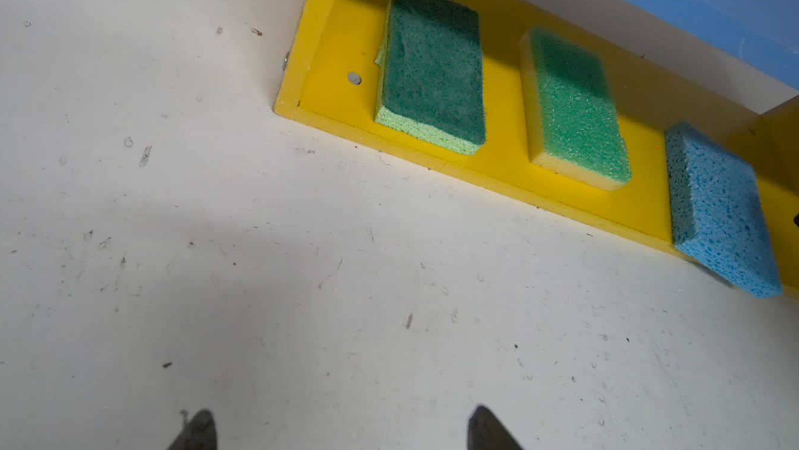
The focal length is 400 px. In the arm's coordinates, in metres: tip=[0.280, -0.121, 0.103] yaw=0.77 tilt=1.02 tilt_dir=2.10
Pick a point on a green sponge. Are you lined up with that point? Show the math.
Green sponge: pixel (433, 49)
Where the gripper would land, going straight down: (264, 428)
Offset right in the image ≈ 0.087 m
Offset up in the image ≈ 0.206 m
Image right, in the arm's axes = (cos(yaw), sin(yaw)) = (cos(0.77), sin(0.77)) = (0.718, 0.696)
Image up, in the arm's axes = (-sin(yaw), cos(yaw)) = (-0.696, 0.718)
Move = offset right × image right + offset up × image up = 0.087 × (0.718, 0.696) + 0.206 × (-0.696, 0.718) = (-0.081, 0.208) m
Target = tip + move = (0.280, -0.121) + (-0.081, 0.208) = (0.199, 0.087) m
Length of the move = √((-0.081)² + 0.208²) = 0.223 m
Lined up (within 0.02 m)? 0.223 ≥ 0.02, so no
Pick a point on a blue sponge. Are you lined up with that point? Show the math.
Blue sponge: pixel (716, 207)
Where the gripper would land, going straight down: (264, 428)
Offset right in the image ≈ 0.326 m
Offset up in the image ≈ 0.137 m
Image right, in the arm's axes = (cos(yaw), sin(yaw)) = (cos(0.77), sin(0.77)) = (0.718, 0.696)
Image up, in the arm's axes = (-sin(yaw), cos(yaw)) = (-0.696, 0.718)
Move = offset right × image right + offset up × image up = 0.326 × (0.718, 0.696) + 0.137 × (-0.696, 0.718) = (0.139, 0.325) m
Target = tip + move = (0.280, -0.121) + (0.139, 0.325) = (0.419, 0.204) m
Length of the move = √(0.139² + 0.325²) = 0.353 m
Lined up (within 0.02 m)? 0.353 ≥ 0.02, so no
